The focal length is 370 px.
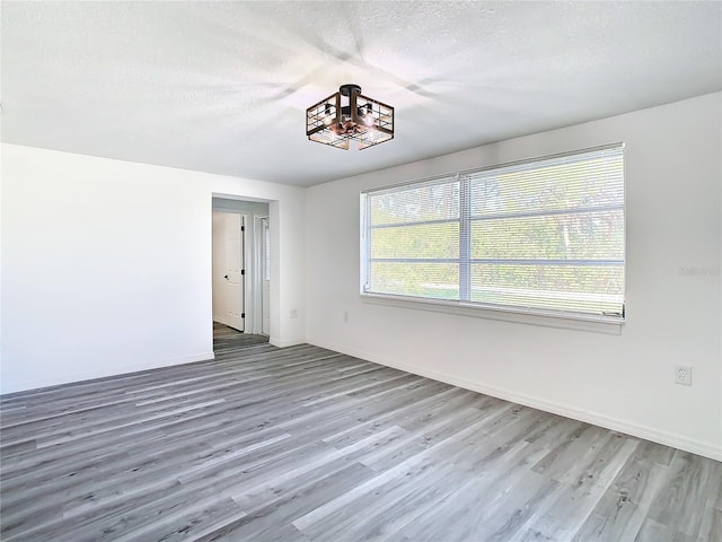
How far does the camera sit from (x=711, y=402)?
2449 millimetres

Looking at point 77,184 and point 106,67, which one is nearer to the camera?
point 106,67

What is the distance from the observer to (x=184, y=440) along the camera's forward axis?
8.70 ft

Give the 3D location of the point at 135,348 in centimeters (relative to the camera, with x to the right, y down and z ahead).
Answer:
(-259, 89, 429)

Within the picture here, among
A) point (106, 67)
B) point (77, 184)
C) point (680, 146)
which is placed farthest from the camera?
point (77, 184)

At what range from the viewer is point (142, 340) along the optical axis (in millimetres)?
4332

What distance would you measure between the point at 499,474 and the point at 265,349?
12.6 feet

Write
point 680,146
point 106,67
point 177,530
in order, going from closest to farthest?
point 177,530 → point 106,67 → point 680,146

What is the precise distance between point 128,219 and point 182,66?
2705mm

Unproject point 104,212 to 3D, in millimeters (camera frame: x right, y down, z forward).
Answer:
(-2798, -633, 4055)

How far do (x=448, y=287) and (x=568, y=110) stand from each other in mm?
1927

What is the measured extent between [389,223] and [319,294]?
1.64 meters

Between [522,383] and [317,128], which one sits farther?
[522,383]

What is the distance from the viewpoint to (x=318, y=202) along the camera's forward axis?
5.55 m

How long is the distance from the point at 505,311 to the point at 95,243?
4.29m

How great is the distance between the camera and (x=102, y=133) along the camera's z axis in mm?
3232

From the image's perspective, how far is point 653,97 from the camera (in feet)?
8.21

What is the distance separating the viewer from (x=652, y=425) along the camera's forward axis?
2.66 m

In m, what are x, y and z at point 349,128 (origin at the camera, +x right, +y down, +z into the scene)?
(-0.07, -0.85, 2.21)

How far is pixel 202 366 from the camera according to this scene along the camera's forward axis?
4.52m

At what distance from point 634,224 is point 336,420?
272cm

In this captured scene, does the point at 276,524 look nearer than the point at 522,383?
Yes

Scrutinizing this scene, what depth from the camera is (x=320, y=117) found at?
2279 millimetres
